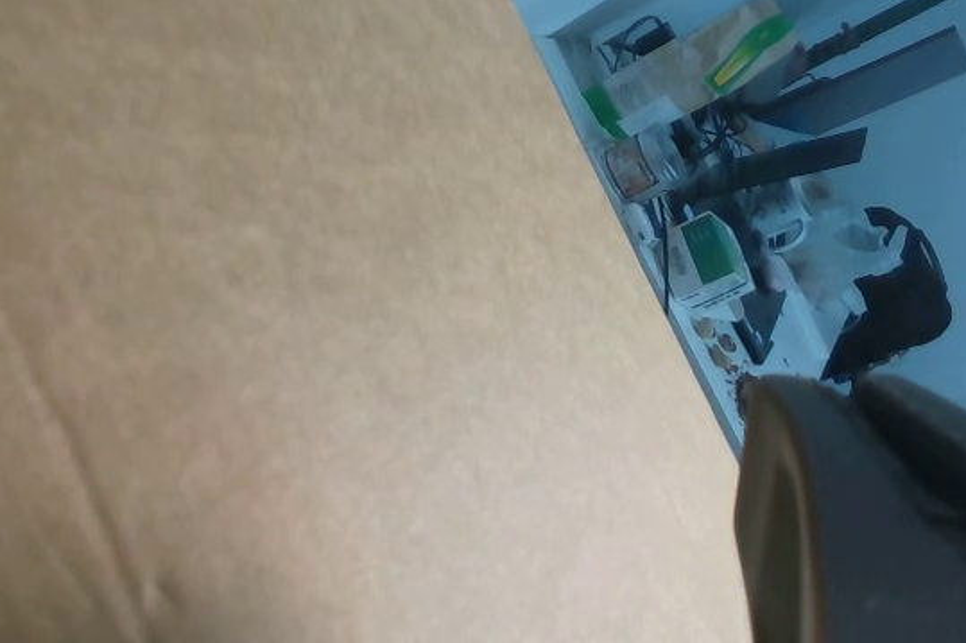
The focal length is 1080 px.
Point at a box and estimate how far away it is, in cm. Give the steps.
Location: (719, 60)
Opposite edges: (599, 120), (789, 20)
Size in pixels = √((789 − 599)² + (120 − 20)²) = 215 px
Physical size ≈ 22.5 cm
Depth = focal length × physical size ÷ size in pixels = 1080 × 22.5 ÷ 215 = 113.0 cm
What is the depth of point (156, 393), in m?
0.102
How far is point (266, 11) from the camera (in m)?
0.146
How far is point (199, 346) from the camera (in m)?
0.110
